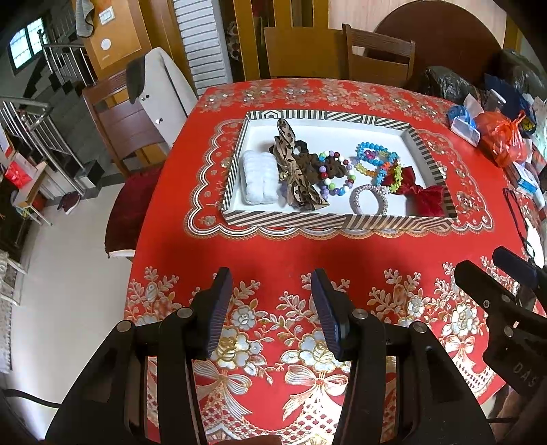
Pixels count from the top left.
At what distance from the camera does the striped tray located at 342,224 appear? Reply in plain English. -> It's roughly 24.4 centimetres from the lens.
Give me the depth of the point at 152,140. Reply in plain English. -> I'd estimate 75.4 centimetres.
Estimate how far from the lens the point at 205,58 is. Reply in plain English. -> Close to 76.6 centimetres.
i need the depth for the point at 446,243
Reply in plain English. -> It's roughly 23.2 centimetres from the lens.
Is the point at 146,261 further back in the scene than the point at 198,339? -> yep
